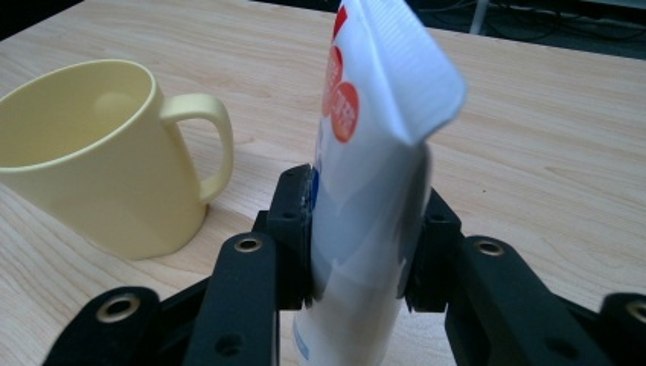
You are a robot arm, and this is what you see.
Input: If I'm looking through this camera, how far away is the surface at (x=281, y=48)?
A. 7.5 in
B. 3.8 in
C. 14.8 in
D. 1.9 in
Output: C. 14.8 in
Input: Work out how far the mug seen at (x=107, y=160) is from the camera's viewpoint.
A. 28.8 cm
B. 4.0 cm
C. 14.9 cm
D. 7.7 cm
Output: C. 14.9 cm
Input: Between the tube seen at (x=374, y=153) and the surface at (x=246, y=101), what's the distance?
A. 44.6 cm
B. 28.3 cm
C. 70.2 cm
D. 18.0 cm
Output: B. 28.3 cm
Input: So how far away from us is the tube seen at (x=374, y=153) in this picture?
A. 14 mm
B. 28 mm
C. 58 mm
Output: C. 58 mm
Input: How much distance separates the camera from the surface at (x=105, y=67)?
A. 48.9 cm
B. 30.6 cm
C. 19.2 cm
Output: C. 19.2 cm
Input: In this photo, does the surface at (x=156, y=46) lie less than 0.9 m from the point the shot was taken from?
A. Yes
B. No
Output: A. Yes
